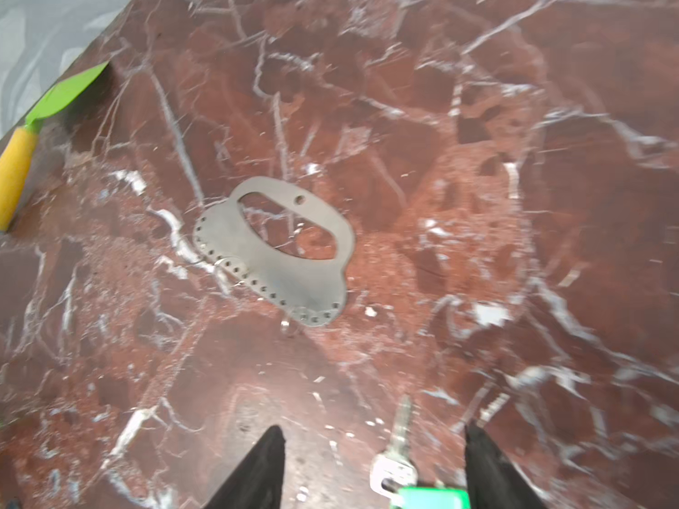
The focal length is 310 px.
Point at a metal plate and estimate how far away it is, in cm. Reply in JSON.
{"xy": [301, 283], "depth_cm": 23.1}
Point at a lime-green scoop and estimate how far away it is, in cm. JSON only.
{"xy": [22, 145], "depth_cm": 31.4}
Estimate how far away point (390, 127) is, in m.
0.252
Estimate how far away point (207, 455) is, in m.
0.212
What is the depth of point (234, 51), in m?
0.319
